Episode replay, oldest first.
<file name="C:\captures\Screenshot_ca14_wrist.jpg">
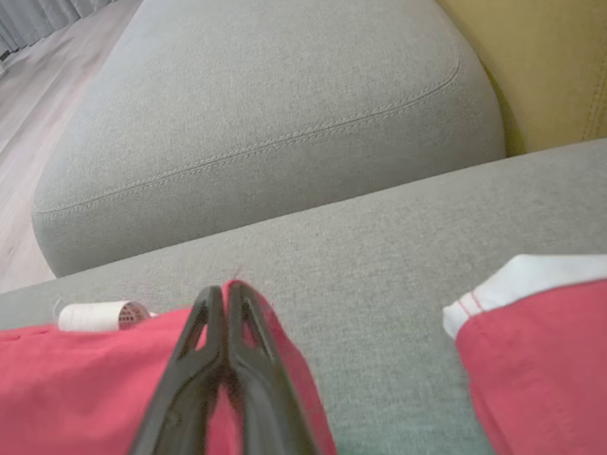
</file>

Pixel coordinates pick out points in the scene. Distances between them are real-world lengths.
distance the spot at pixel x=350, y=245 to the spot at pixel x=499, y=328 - 107 millimetres.
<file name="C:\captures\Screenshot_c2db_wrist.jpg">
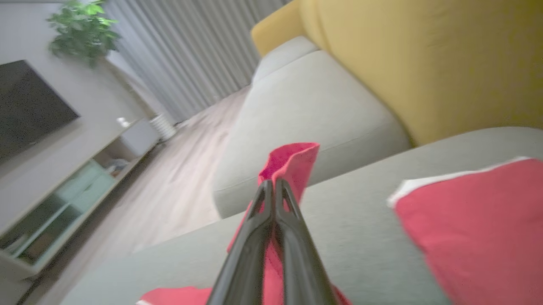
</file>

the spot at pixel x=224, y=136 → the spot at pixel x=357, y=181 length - 1841 millimetres.
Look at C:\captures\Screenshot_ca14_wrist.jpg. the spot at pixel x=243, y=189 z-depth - 411 millimetres.
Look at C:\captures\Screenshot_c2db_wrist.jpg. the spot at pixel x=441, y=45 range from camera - 316 millimetres.
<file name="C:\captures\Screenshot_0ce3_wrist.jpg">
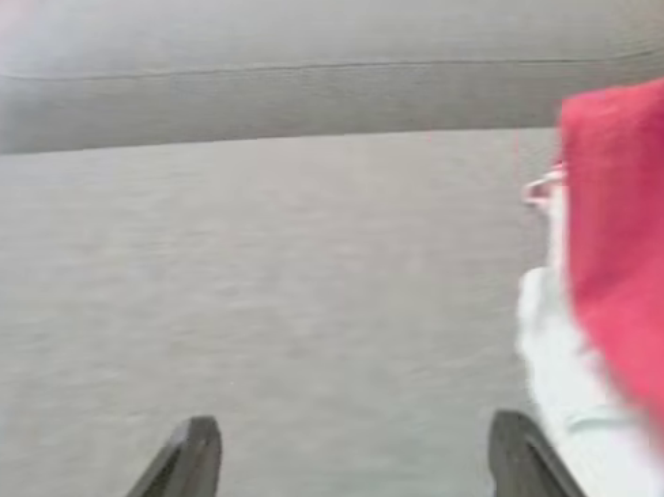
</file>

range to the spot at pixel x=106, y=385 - 191 millimetres.
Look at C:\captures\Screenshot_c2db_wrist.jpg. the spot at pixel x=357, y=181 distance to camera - 343 millimetres.
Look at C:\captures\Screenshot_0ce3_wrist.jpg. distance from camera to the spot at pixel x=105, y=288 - 230 millimetres.
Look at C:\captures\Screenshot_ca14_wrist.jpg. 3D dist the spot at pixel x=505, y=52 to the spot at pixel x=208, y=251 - 335 millimetres.
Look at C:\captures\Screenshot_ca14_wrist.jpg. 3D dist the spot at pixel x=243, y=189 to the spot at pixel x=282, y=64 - 146 millimetres.
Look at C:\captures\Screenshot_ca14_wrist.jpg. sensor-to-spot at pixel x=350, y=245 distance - 238 millimetres.
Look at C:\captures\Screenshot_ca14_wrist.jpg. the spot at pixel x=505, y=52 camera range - 417 millimetres.
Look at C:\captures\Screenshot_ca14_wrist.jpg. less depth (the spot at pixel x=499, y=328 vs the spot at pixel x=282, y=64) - The spot at pixel x=499, y=328.
